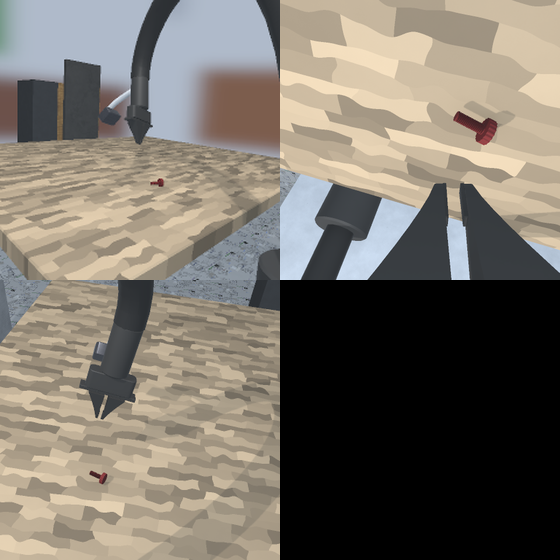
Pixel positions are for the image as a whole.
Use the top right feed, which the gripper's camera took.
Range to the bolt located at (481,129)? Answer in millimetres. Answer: 189 millimetres.
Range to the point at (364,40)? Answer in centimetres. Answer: 17.3 centimetres.
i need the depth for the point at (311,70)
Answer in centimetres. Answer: 20.7 centimetres.
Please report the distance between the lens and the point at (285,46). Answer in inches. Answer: 7.6 inches.
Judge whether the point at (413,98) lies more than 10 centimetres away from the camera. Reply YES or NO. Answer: YES.
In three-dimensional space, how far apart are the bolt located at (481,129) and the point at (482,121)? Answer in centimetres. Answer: 1.2 centimetres.
